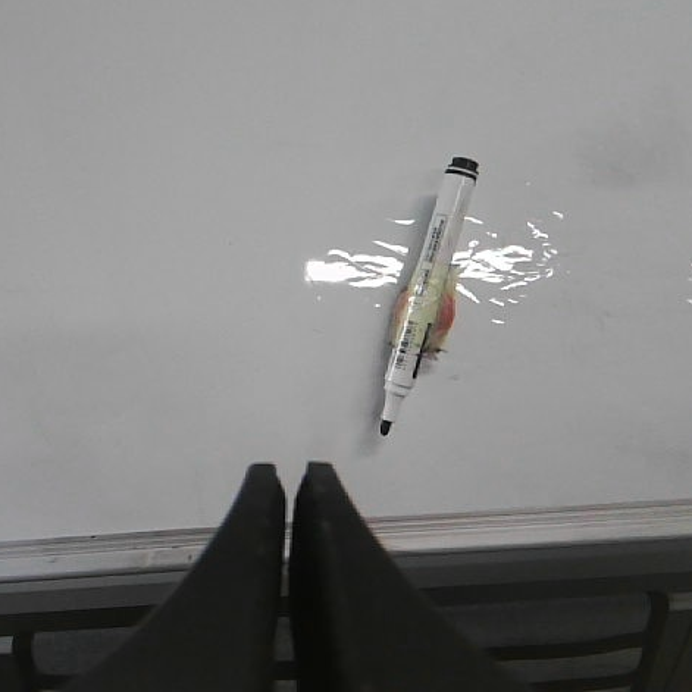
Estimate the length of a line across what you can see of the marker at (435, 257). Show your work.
Actual size ≈ 13.5 cm
Opposite edges: (386, 433), (463, 157)
Size in pixels = √((463 - 386)² + (433 - 157)²) = 287 px
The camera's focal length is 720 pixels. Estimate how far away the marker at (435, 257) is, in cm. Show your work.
Depth = focal length × actual size / size in pixels = 720 × 13.5 / 287 = 33.9 cm
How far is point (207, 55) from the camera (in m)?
0.358
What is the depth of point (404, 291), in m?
0.357
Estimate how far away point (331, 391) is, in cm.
36.2
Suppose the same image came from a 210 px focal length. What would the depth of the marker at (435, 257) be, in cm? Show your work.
Depth = focal length × actual size / size in pixels = 210 × 13.5 / 287 = 9.9 cm
